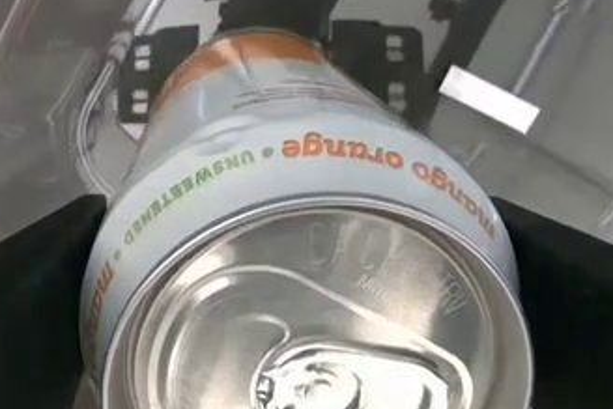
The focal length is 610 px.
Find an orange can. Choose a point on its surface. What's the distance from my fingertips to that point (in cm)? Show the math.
Where the fingertips would meet: pixel (300, 230), depth ≈ 11.0 cm
Orange can: pixel (305, 267), depth ≈ 7.5 cm
Ahead = object depth - fingertip depth = 7.5 - 11.0 = -3.5 cm
Right of the fingertips ≈ -0.2 cm
Down from the fingertips ≈ -0.1 cm
Straight-line distance = √(ahead² + right² + down²) = √((-3.5)² + (-0.2)² + (-0.1)²) = 3.5 cm
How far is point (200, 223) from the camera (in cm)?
7.2
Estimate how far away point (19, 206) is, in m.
0.20
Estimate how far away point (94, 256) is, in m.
0.08
